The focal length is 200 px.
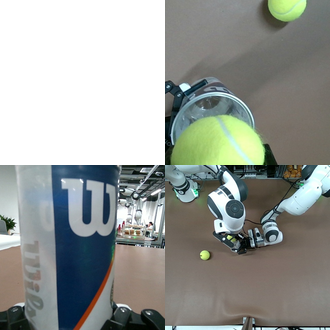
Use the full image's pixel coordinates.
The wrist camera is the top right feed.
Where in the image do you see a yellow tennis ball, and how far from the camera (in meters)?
(217, 161), 0.113 meters

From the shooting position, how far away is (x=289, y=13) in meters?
0.349

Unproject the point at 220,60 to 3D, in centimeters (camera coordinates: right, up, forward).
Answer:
(-5.3, 4.2, 37.8)

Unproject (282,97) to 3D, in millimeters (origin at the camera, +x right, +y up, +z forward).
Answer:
(73, -31, 427)

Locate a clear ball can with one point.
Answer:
(211, 105)

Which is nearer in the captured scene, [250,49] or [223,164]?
[223,164]

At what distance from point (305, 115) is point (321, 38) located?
171mm

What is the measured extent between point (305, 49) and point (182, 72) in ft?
0.846

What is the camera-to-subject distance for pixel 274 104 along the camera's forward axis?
425 mm

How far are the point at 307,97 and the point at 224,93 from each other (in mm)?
277

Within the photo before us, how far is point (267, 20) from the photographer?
0.392 meters

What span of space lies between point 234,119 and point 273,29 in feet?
0.978

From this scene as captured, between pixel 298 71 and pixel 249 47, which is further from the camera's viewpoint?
pixel 298 71

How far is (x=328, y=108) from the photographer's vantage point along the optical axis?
0.465 metres

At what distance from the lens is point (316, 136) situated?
46.8 cm

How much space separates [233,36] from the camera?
0.378 metres

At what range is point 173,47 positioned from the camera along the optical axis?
1.149 feet

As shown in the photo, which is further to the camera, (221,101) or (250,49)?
(250,49)

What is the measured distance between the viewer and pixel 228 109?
0.825ft
